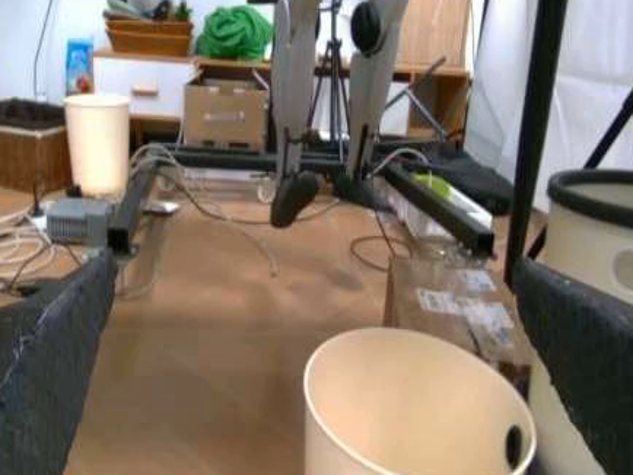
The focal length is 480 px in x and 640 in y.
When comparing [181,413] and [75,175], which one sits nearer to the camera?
[181,413]

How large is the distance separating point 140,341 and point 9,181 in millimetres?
1143

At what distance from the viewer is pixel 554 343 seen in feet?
0.361

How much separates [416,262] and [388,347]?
361mm

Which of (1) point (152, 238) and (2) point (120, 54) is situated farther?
(2) point (120, 54)

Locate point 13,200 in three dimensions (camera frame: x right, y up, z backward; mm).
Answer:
(-1130, 107, -1654)

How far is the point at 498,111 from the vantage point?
2.268 m

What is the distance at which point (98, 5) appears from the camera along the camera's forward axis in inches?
91.54

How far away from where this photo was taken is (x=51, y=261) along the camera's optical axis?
127.1 centimetres

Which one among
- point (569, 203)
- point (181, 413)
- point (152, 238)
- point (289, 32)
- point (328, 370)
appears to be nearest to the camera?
point (569, 203)

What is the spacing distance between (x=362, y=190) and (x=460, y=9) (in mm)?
1419

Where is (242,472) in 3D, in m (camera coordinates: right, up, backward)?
(-0.120, -0.286, -0.751)

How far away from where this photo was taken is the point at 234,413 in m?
0.868

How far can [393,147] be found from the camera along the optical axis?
7.042 ft

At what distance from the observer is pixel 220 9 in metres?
2.207

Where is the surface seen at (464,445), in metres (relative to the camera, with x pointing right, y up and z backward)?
(0.170, -0.180, -0.562)

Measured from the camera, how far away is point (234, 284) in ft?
4.285

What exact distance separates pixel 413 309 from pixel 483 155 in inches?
69.85

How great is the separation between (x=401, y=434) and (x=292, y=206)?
63.8 cm

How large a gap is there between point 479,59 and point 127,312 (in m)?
1.944

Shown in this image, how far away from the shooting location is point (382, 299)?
1.327m

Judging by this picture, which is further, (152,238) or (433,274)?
(152,238)

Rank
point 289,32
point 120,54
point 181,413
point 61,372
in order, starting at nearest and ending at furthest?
point 61,372 < point 181,413 < point 289,32 < point 120,54
